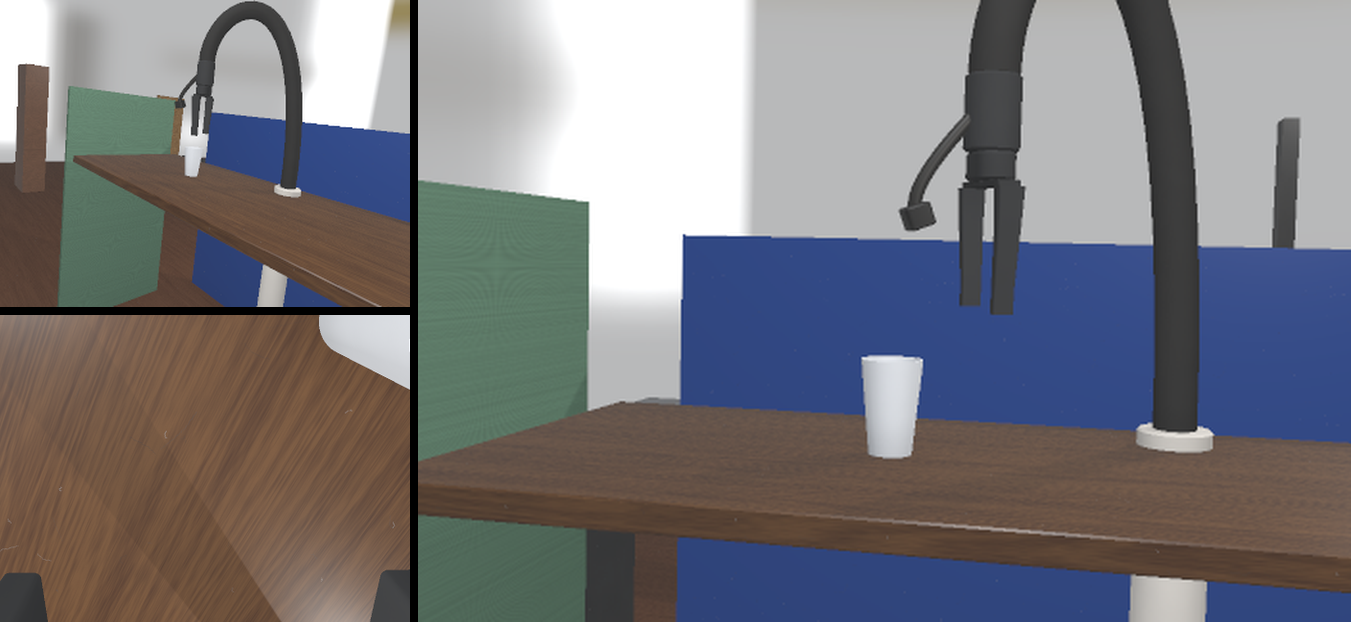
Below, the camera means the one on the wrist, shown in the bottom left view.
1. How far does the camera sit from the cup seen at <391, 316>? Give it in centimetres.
15.6cm
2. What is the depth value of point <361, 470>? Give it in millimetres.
288mm
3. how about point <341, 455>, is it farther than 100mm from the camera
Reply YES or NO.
YES
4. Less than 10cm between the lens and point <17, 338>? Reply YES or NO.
NO
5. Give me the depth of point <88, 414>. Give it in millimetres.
245mm
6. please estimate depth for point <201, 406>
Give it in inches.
10.0in
